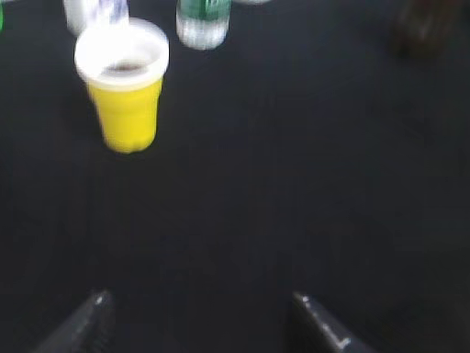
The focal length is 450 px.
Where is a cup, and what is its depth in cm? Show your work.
Position in the image: (120, 60)
Edge pixels: (116, 27), (141, 149)
Apparent size = sqrt((141 - 116)^2 + (149 - 27)^2) = 125 px
Real size: about 10.1 cm
Distance from the camera = focal length * real size / apparent size = 450 * 10.1 / 125 = 36.4 cm
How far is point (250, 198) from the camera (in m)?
0.366
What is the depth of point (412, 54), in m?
0.492
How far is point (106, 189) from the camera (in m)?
0.365
